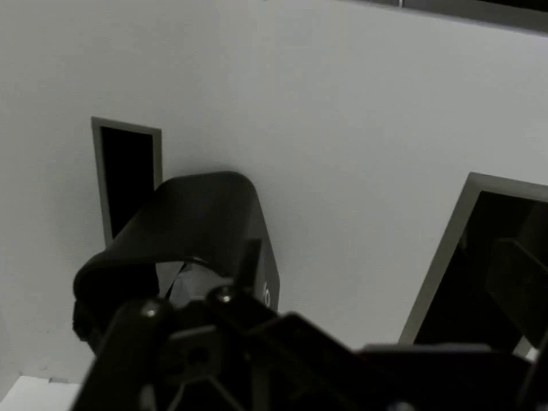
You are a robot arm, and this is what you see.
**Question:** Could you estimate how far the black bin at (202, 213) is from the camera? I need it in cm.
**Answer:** 34.8

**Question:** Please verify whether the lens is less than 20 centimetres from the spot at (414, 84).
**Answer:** no

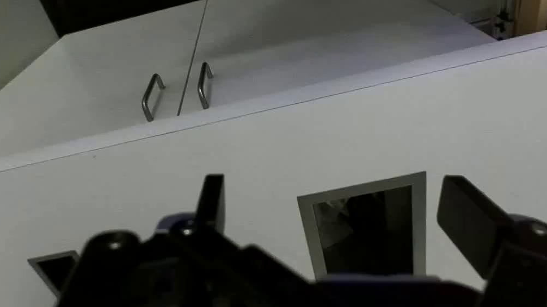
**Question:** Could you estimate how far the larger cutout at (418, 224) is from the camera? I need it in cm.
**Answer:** 57.6

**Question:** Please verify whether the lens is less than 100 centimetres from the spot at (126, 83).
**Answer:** yes

